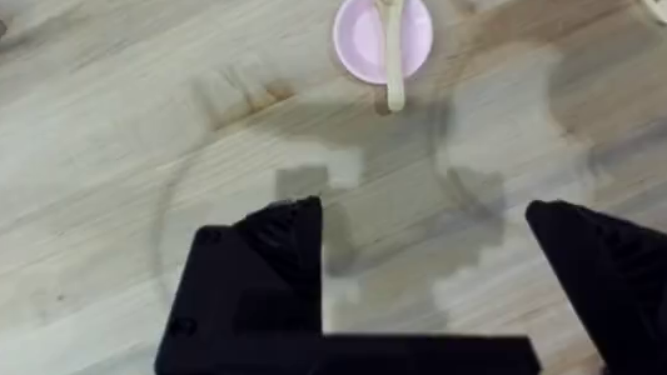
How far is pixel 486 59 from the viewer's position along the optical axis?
37.7 centimetres

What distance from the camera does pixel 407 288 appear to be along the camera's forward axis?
15.35 inches

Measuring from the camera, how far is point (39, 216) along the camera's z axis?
0.379 metres

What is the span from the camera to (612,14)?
37.7 centimetres

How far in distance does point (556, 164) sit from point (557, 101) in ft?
0.170

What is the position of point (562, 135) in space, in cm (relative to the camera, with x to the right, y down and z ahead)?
(19.1, -4.3, 38.3)

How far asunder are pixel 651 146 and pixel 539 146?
93 mm

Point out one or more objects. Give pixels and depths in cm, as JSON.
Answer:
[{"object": "pink plate", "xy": [361, 40], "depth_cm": 36.9}, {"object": "utensil", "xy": [389, 38], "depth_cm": 35.8}]

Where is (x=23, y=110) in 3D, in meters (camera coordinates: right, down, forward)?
(-0.259, -0.064, 0.373)

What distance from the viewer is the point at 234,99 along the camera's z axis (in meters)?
0.375

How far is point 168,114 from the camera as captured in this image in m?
0.375

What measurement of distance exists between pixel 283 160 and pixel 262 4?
0.129 meters

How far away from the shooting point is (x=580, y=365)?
398mm

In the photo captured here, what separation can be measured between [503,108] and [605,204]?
11.8 centimetres

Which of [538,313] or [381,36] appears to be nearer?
[381,36]

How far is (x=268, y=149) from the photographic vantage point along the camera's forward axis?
1.243ft
